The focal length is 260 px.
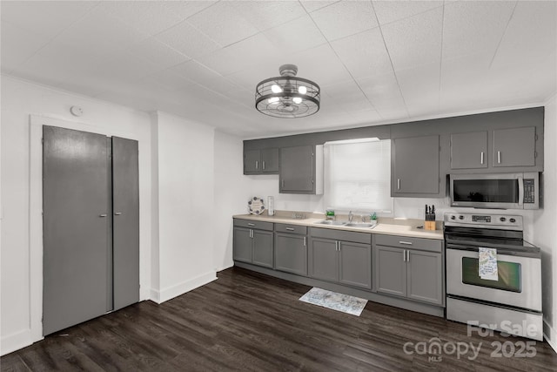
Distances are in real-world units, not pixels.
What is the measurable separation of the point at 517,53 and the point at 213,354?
3301mm

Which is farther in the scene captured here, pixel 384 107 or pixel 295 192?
pixel 295 192

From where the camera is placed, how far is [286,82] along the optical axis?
1.79 meters

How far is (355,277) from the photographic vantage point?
3473 mm

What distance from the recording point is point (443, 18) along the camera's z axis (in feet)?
4.58

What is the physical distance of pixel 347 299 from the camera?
341cm

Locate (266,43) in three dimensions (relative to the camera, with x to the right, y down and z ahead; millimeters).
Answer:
(-76, -912, 1653)

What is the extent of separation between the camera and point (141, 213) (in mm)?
3289

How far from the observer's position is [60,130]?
8.38 feet

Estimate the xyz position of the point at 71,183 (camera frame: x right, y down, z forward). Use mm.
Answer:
(-2123, -27, 2641)

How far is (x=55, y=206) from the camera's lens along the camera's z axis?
252 cm

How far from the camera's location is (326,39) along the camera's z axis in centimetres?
160

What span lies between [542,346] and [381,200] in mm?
2178

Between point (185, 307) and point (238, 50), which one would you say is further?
point (185, 307)

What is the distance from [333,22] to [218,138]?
333 cm

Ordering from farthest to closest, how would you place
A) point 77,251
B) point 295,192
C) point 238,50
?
point 295,192 → point 77,251 → point 238,50

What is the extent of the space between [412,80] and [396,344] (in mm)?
2412

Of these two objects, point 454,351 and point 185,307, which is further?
point 185,307

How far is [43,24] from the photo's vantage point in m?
1.50

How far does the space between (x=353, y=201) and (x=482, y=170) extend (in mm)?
1698

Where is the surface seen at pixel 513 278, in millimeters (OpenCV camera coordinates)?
(2386, 935, 2605)

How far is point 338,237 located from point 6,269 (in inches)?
138

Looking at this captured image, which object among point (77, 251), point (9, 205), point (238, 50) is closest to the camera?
point (238, 50)
